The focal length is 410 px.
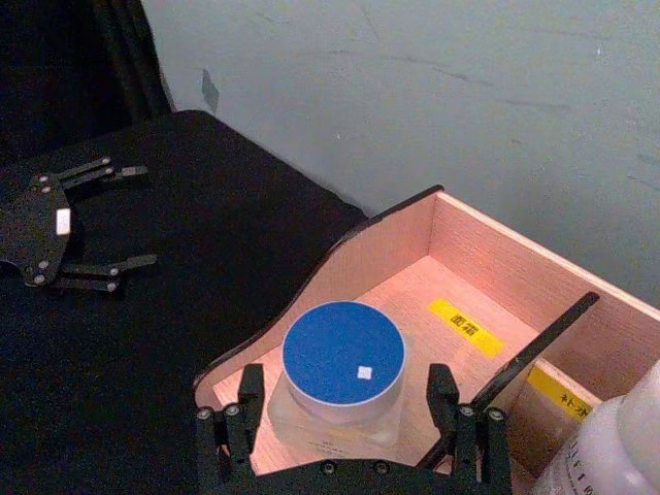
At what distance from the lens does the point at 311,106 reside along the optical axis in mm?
473

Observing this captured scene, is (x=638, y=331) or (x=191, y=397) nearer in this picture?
(x=638, y=331)

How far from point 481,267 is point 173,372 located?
0.251 metres

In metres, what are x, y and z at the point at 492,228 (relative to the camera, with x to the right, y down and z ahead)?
(0.095, -0.011, 0.234)

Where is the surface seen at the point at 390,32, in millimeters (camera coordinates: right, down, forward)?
(52, -178, 333)

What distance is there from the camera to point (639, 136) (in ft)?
0.751

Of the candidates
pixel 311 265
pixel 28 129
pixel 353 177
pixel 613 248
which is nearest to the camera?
pixel 613 248

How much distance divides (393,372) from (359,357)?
0.051ft

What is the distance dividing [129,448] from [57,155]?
550 mm

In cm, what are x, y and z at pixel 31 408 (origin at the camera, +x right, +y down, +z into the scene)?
(-23.1, 12.6, 31.4)

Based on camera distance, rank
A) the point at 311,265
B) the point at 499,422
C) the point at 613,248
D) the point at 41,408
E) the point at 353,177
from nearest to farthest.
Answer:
1. the point at 499,422
2. the point at 613,248
3. the point at 41,408
4. the point at 311,265
5. the point at 353,177

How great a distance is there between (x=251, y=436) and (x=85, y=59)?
0.842 metres

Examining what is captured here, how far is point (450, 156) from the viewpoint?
0.345 meters

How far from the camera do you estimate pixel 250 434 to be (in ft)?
0.428

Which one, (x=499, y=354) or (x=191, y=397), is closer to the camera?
(x=499, y=354)

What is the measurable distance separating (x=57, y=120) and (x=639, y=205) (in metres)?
0.885

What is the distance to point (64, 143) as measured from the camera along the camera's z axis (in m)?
0.775

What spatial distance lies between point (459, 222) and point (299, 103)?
1.008ft

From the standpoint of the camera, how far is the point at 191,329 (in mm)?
364

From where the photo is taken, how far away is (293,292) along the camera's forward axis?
1.284 ft

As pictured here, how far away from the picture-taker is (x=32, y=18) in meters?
0.667

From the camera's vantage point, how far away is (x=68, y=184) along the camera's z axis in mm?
286

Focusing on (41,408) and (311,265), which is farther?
(311,265)
